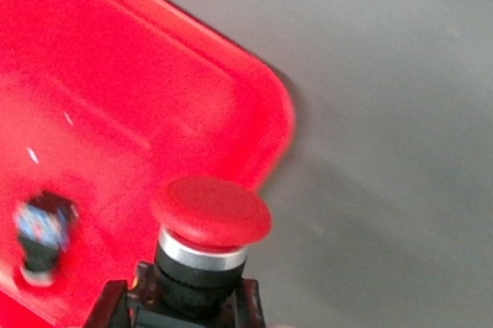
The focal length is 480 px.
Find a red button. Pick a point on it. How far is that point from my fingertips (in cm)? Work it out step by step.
Where the fingertips would meet: pixel (182, 327), depth ≈ 16.4 cm
Red button: pixel (215, 215), depth ≈ 14.2 cm
Ahead = object depth - fingertip depth = 14.2 - 16.4 = -2.2 cm
Right of the fingertips ≈ 1.1 cm
Down from the fingertips ≈ -4.2 cm
Total distance = √(ahead² + right² + down²) = √((-2.2)² + 1.1² + (-4.2)²) = 4.9 cm
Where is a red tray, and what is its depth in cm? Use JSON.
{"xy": [33, 70], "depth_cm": 33.3}
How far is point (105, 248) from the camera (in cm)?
37.4
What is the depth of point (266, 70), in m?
0.26
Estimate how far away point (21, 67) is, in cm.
33.5
